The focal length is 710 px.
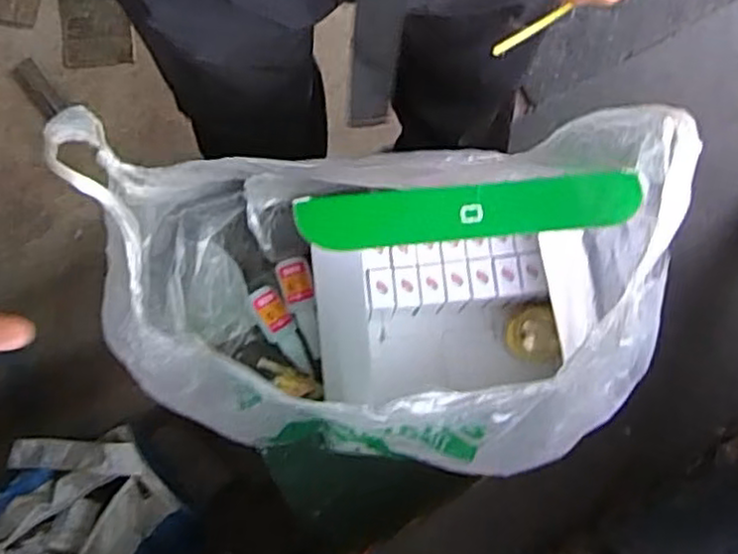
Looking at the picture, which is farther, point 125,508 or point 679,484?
point 679,484

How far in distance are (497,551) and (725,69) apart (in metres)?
0.79

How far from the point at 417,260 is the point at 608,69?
2.105 ft

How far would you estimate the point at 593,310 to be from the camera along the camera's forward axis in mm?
585

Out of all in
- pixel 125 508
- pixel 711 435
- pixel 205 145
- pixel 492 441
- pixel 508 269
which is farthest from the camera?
pixel 711 435

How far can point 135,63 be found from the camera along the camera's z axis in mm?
1125

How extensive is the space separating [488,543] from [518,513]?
0.06m

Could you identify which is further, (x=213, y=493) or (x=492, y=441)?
(x=213, y=493)

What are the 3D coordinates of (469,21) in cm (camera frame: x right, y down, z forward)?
(8.2, -20.9, 57.9)

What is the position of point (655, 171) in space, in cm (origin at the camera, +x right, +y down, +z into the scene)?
(17.4, -6.4, 43.0)

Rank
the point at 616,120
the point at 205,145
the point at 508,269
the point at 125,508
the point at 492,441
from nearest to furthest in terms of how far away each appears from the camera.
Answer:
1. the point at 616,120
2. the point at 492,441
3. the point at 508,269
4. the point at 125,508
5. the point at 205,145

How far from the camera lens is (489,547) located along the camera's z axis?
0.96 m

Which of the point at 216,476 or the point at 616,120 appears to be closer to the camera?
the point at 616,120

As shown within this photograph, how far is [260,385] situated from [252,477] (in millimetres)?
543

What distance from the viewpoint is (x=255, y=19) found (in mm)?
530

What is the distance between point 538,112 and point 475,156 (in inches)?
20.03

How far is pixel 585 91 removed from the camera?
1093mm

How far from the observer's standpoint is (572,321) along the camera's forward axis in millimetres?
573

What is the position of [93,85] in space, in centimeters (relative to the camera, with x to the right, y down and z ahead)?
(-43.4, -30.1, 111.6)

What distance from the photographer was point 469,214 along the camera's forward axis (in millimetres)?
459

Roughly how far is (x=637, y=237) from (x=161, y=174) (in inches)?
13.88

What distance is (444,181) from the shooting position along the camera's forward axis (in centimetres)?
50.2

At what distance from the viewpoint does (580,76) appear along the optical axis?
1093 mm
